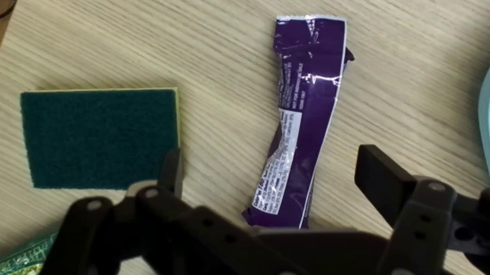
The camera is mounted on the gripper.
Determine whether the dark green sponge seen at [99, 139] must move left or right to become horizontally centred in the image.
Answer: right
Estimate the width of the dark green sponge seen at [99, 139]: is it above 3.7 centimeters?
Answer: yes
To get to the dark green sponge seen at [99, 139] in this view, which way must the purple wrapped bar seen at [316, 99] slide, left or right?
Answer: left
